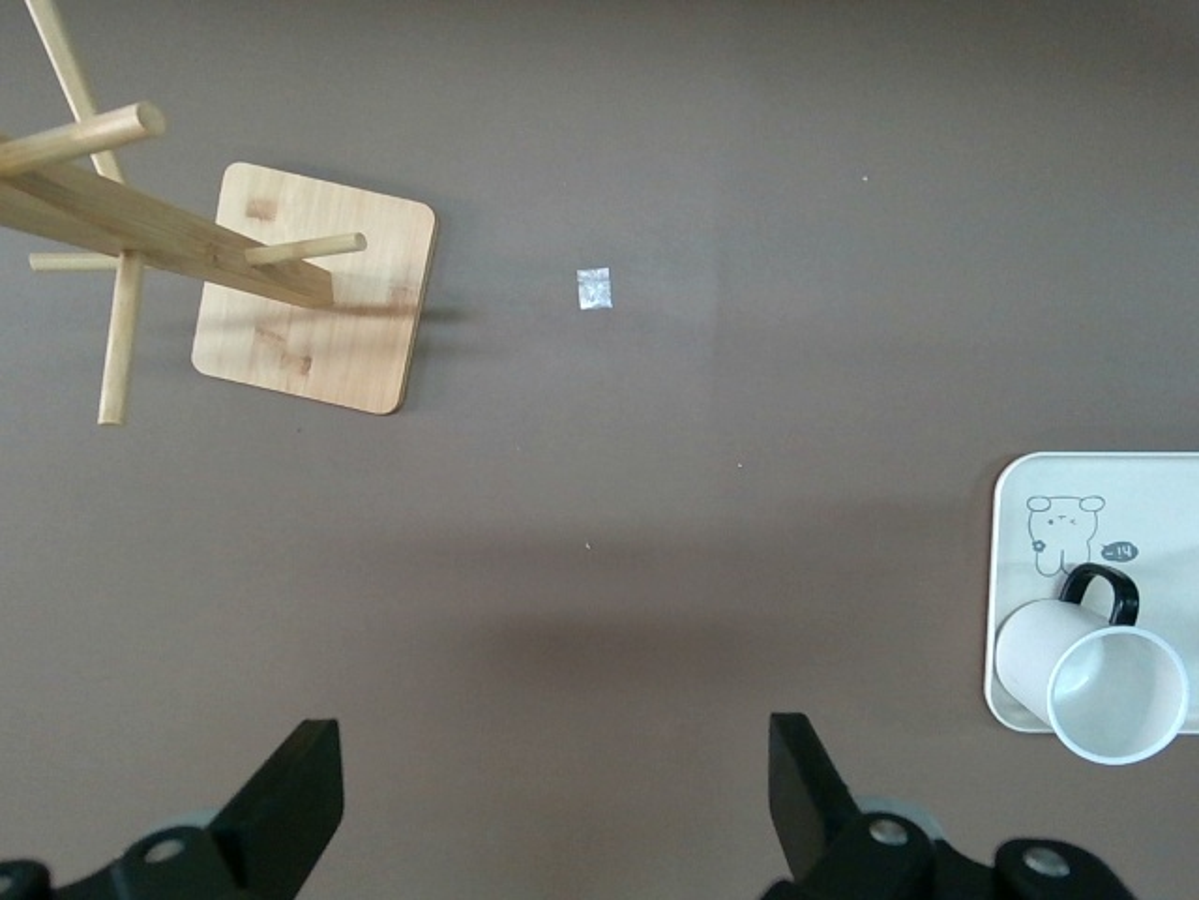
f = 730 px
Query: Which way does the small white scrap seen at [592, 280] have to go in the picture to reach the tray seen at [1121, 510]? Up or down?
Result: down
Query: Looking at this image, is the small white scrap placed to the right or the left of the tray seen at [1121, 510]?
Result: left
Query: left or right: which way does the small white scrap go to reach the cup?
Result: right
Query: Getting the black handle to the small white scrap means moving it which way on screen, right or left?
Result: left
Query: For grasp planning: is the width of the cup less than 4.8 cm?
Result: no
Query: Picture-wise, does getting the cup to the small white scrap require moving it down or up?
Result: up
